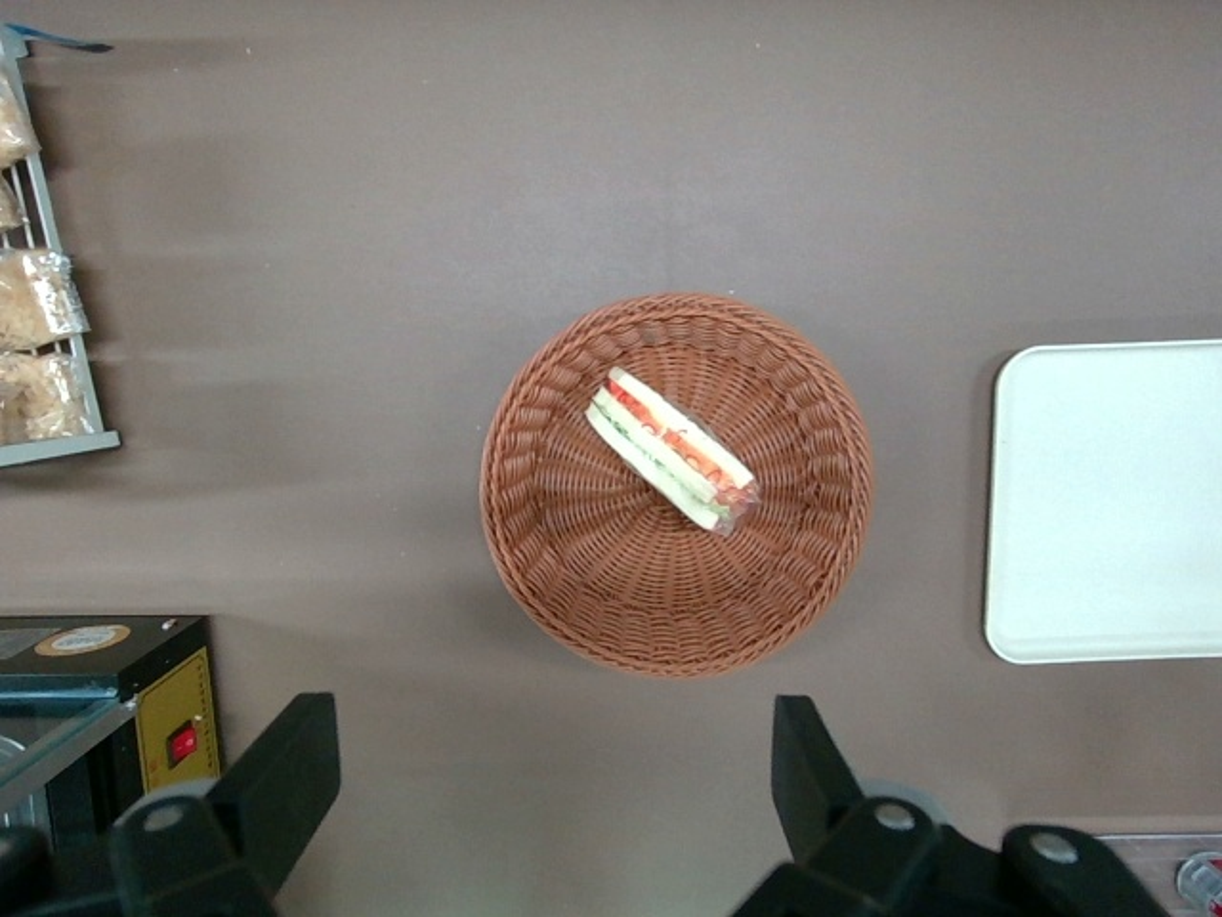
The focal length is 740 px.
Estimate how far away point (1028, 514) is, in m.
0.610
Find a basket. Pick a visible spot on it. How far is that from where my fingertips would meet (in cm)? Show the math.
Where the fingertips would meet: pixel (561, 706), depth ≈ 16.3 cm
Basket: pixel (646, 593), depth ≈ 60.7 cm
Ahead = object depth - fingertip depth = 60.7 - 16.3 = 44.4 cm
Right of the fingertips ≈ 3.7 cm
Down from the fingertips ≈ 5.0 cm
Straight-line distance = √(ahead² + right² + down²) = √(44.4² + 3.7² + 5.0²) = 44.8 cm
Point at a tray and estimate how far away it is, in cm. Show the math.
Pixel: (1104, 530)
Opposite edges: (1103, 344), (1103, 660)
Size in pixels = 660 - 344 = 316 px
Actual size ≈ 26.7 cm
Distance = focal length × actual size / size in pixels = 740 × 26.7 / 316 = 62.5 cm
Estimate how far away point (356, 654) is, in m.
0.634
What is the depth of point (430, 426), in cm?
60.3
